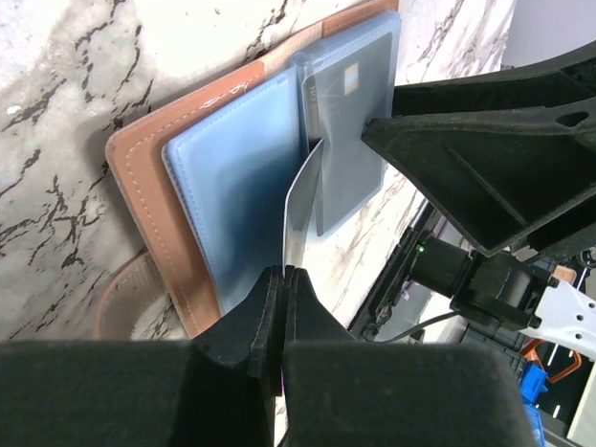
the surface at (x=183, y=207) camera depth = 4.3 in.
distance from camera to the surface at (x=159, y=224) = 4.3 in.
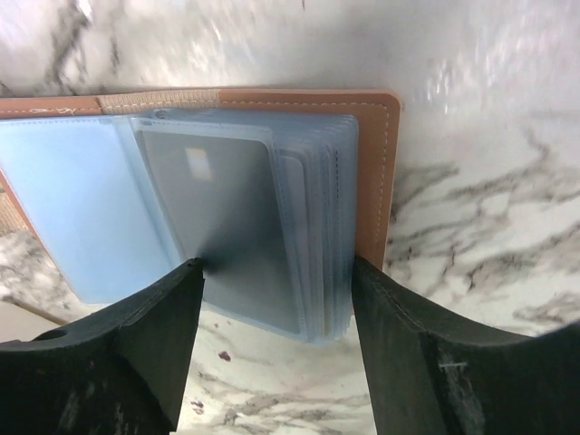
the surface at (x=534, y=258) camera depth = 5.3 in.
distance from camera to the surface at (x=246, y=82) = 4.5 in.
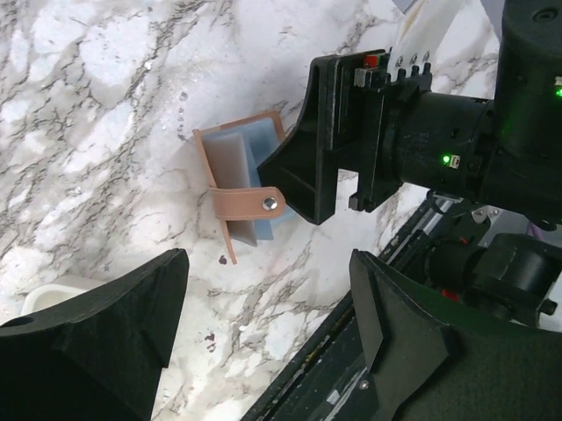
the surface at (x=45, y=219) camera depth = 10.8 in.
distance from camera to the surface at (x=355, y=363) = 16.6 in.
